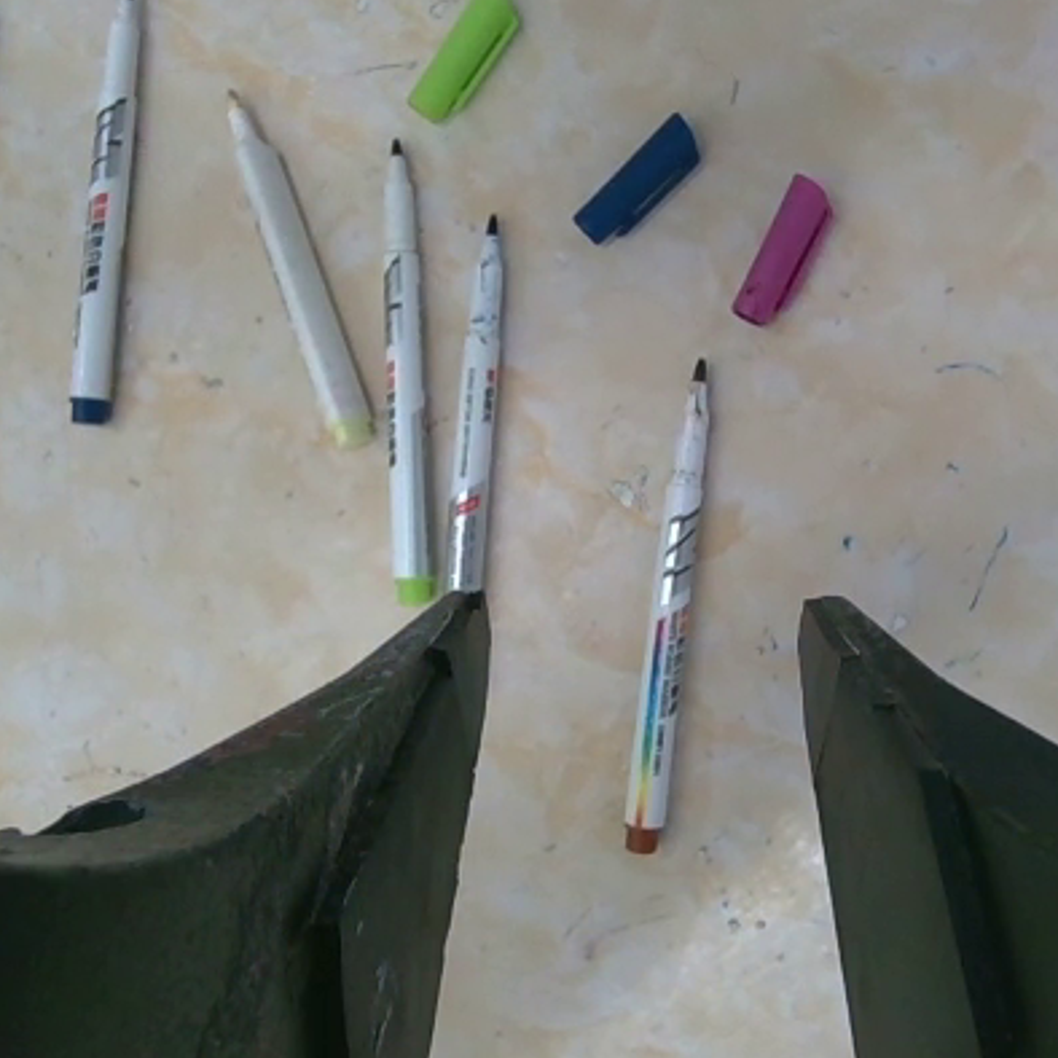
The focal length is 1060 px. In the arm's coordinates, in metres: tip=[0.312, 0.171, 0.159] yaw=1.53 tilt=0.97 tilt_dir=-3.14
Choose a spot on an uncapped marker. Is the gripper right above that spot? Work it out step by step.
Uncapped marker: at (669, 597)
Spot straight below the gripper: (687, 594)
Error right in the picture ≈ -0.005 m
Error up in the picture ≈ 0.000 m
Picture right, in the arm's axes = (cos(yaw), sin(yaw)) = (cos(1.53), sin(1.53)) = (0.041, 0.999)
Picture up, in the arm's axes = (-sin(yaw), cos(yaw)) = (-0.999, 0.041)
Move = error right · picture right + error up · picture up = -0.005 · (0.041, 0.999) + 0.000 · (-0.999, 0.041) = (0.000, -0.005) m
Goal = tip + move = (0.312, 0.171) + (0.000, -0.005) = (0.312, 0.166) m
Distance to move = √(0.000² + (-0.005)²) = 0.005 m
Lined up (within 0.02 m)? 0.005 < 0.02, so yes
